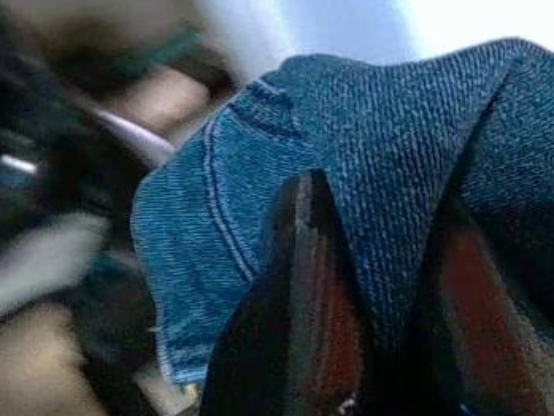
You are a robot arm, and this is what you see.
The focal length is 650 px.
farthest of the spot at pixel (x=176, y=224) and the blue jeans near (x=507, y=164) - the spot at pixel (x=176, y=224)
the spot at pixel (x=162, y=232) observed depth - 12.6cm
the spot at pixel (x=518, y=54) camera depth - 9.0cm
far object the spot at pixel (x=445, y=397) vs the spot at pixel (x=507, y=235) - the spot at pixel (x=507, y=235)
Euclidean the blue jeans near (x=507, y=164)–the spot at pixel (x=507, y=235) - 1.0cm
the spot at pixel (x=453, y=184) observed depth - 8.7cm
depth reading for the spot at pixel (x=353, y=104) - 8.8cm
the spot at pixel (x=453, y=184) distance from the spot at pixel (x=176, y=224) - 5.7cm
